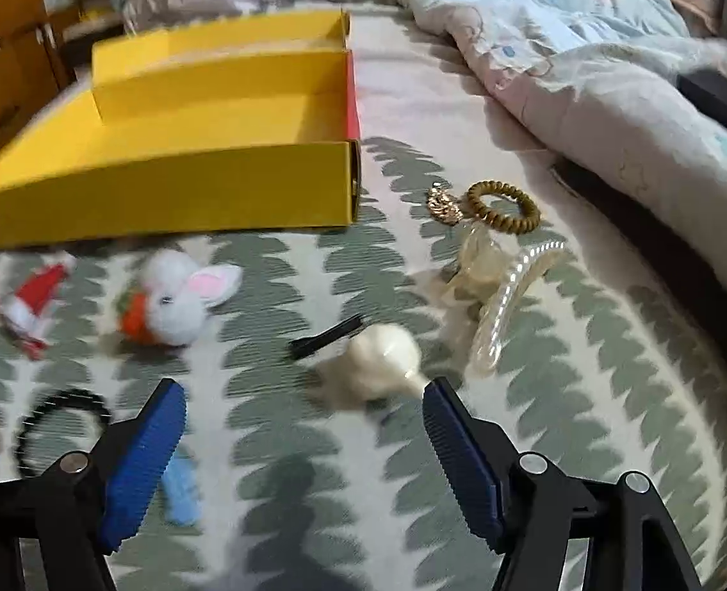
From where the picture was taken, the surface at 591,24 is about 59.3 centimeters away.
The depth of the surface at 403,365 is 16.0 centimeters.
Measured from the camera, the surface at 585,175 is 32.3 centimeters away.
The range from the camera to the surface at 585,181 is 32.1 centimeters.
Taking the surface at 18,452 as the reference, the surface at 572,120 is farther away by 15.5 centimeters.
The depth at the surface at 18,418 is 15.7 centimeters.
